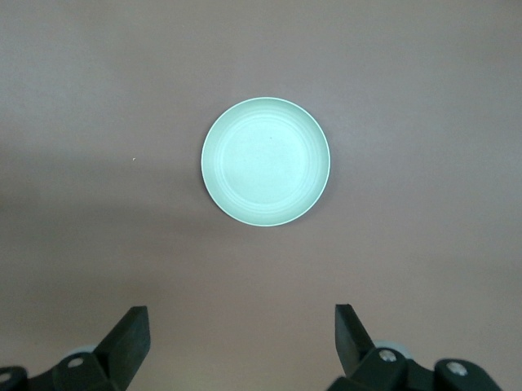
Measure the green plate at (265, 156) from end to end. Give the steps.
Real size ≈ 22.5 cm
Edge pixels: (265, 98), (265, 226)
Size in the image = 226 - 98 = 128 px
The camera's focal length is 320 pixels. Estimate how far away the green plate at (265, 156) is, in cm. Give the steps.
Distance = focal length × real size / size in the image = 320 × 22.5 / 128 = 56.2 cm
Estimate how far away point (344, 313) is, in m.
0.137
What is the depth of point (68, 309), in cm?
60.9
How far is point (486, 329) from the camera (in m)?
0.631
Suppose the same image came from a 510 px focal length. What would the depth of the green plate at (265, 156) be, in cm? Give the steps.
Distance = focal length × real size / size in the image = 510 × 22.5 / 128 = 89.6 cm
